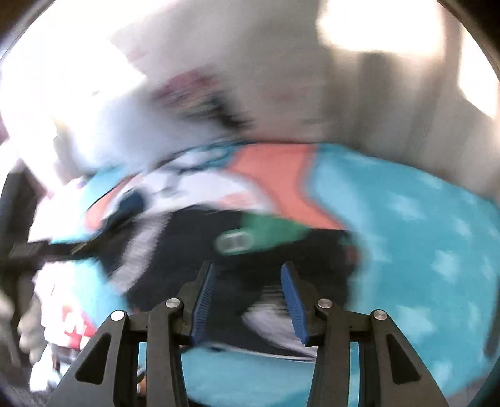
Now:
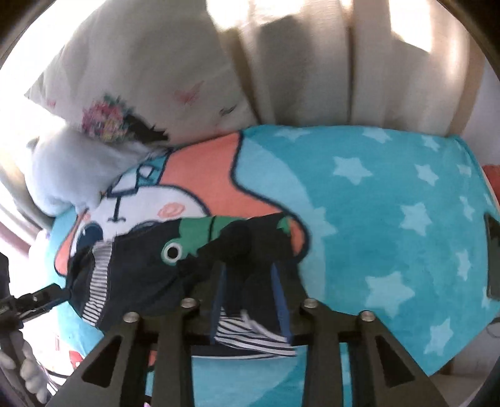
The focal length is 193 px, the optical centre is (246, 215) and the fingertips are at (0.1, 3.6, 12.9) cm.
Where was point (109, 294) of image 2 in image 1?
[151, 265]
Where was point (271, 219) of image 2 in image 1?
[330, 234]
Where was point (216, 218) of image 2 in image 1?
[279, 219]
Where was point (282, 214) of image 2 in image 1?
[341, 232]
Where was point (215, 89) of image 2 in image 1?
[306, 96]
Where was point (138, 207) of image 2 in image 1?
[201, 186]
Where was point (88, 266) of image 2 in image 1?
[128, 231]
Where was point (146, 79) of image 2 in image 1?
[245, 67]
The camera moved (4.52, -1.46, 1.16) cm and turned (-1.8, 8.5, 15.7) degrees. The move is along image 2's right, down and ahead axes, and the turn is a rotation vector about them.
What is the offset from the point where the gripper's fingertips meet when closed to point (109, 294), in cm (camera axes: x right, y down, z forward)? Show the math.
Same point in image 1: (151, 265)
Lens distortion: too large to triangulate
Depth ≈ 19.3 cm
Right of the camera ≈ -18.3 cm
Down from the camera ≈ 10.6 cm
From the fingertips = (right, down, depth) - fingertips = (-18.3, 10.6, 19.3) - (0.1, 3.6, 12.9) = (-18.4, 7.0, 6.4) cm
Between the fingers? no
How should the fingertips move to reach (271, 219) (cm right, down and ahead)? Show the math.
Same point in image 1: (330, 234)
Lens distortion: too large to triangulate
Depth ≈ 20.1 cm
Right of the camera = (x - centre x) × depth / focal length = (271 - 246) × 20.1 / 193 = 2.6 cm
Down from the camera = (y - centre y) × depth / focal length = (219 - 215) × 20.1 / 193 = 0.4 cm
From the fingertips = (right, down, depth) - fingertips = (2.6, 0.4, 20.1) - (0.1, 3.6, 12.9) = (2.5, -3.2, 7.2) cm
Between the fingers? no
